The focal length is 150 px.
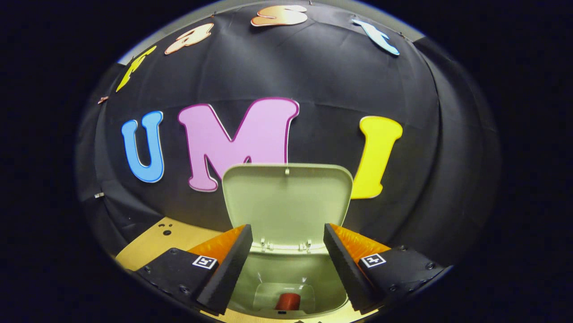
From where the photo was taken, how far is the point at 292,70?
28.1 centimetres

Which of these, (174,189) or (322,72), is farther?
(174,189)

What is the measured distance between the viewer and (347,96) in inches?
11.91

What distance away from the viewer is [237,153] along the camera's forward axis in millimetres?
359

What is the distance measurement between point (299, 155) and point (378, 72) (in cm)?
37.7

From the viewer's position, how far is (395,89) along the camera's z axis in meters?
0.28

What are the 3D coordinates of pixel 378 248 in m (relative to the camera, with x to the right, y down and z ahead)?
(0.070, 0.070, 0.074)

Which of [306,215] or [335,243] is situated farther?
[306,215]

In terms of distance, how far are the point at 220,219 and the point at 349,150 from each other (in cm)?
52.0

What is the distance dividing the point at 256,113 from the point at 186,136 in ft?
0.72

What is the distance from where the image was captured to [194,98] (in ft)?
0.97

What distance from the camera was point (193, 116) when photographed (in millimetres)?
312

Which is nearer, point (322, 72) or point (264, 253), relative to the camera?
point (264, 253)

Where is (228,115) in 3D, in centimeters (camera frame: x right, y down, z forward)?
(-14.7, -14.4, 32.2)

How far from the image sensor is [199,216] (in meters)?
0.48

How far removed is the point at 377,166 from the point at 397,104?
0.756 ft

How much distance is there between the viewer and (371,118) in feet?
1.04
